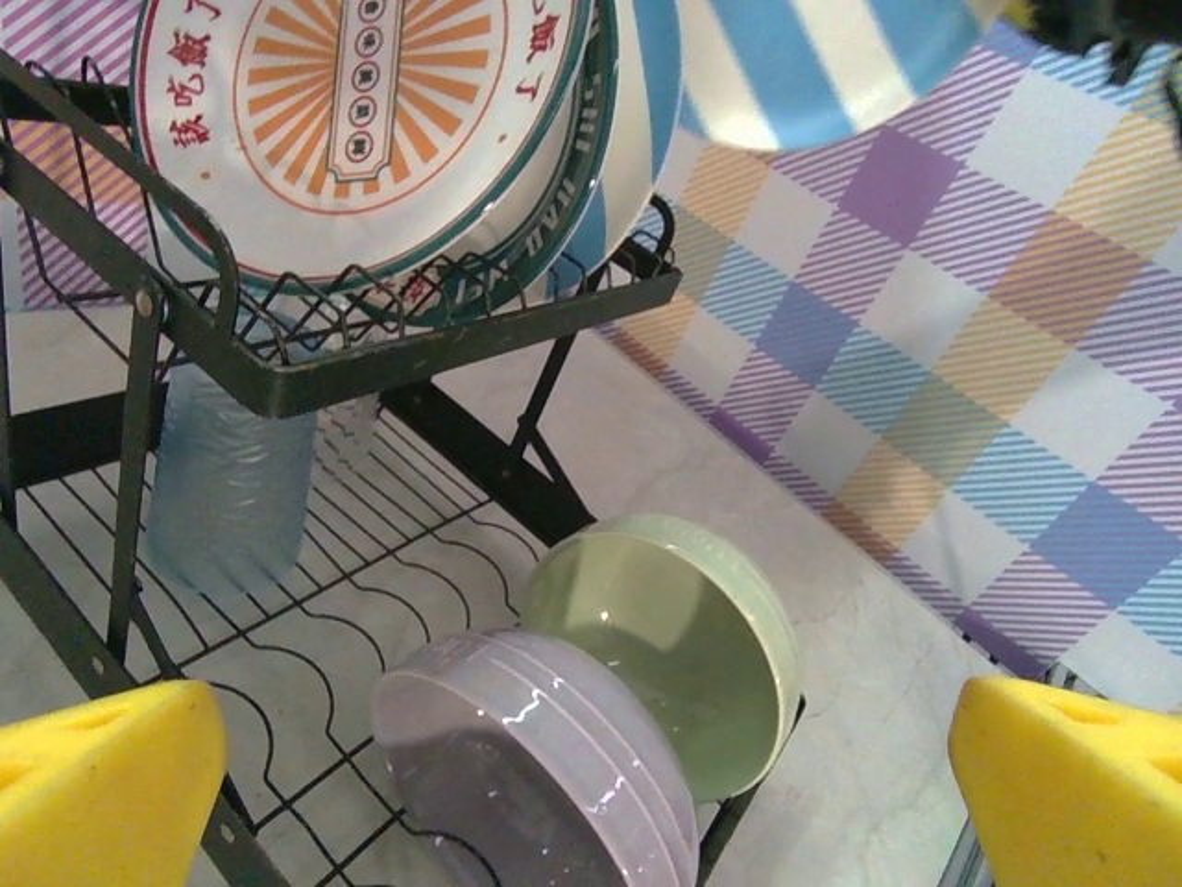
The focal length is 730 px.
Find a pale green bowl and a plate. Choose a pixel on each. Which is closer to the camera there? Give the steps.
Pale green bowl: at (651, 592), depth: about 42.0 cm
Plate: at (355, 128), depth: about 27.6 cm
Compare the depths: 27.6 < 42.0
Answer: plate
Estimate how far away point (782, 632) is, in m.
0.34
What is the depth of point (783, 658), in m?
0.33
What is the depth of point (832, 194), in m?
0.76
